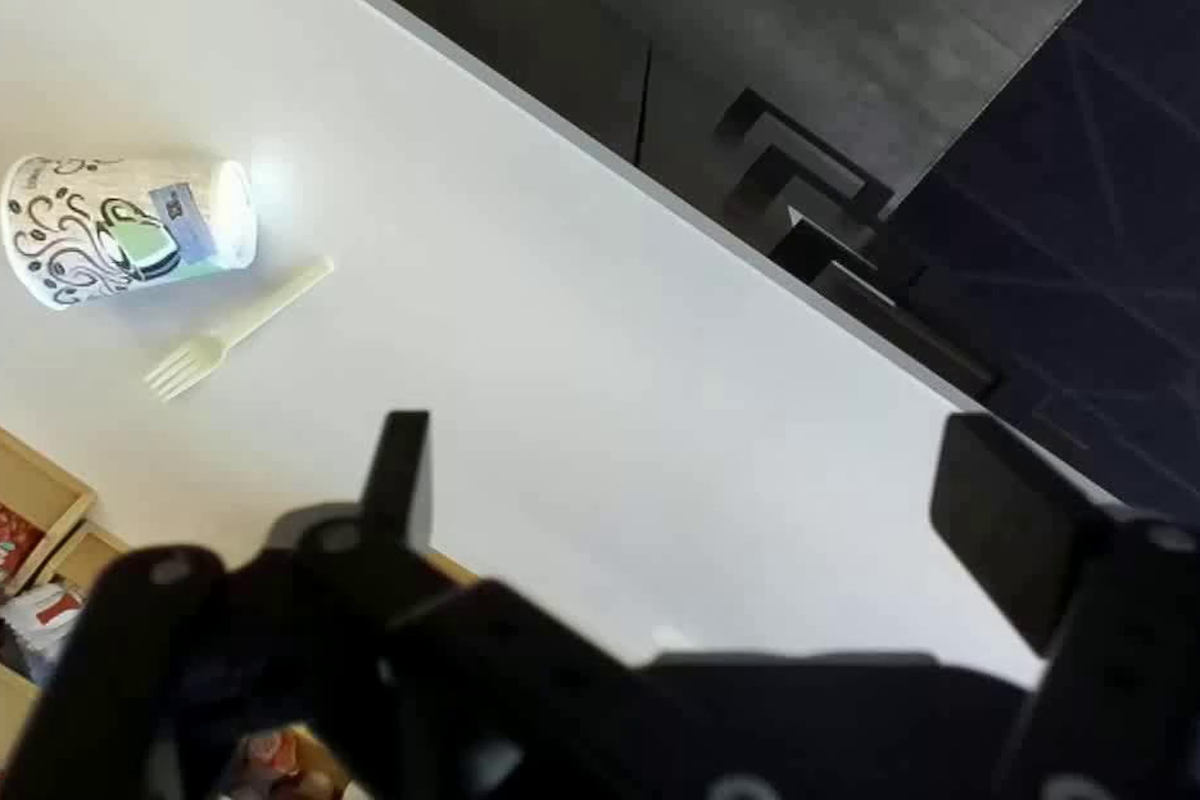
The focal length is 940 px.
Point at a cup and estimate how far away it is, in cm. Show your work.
Position in the image: (118, 224)
Endpoints: (128, 158), (128, 290)
Apparent size = 290 − 158 = 132 px
Actual size ≈ 7.2 cm
Distance = focal length × actual size / apparent size = 940 × 7.2 / 132 = 51.3 cm
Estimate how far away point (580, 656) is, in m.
0.088
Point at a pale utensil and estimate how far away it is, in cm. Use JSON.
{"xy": [193, 361], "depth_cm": 60.4}
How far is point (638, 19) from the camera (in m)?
1.251
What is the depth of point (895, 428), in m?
0.553
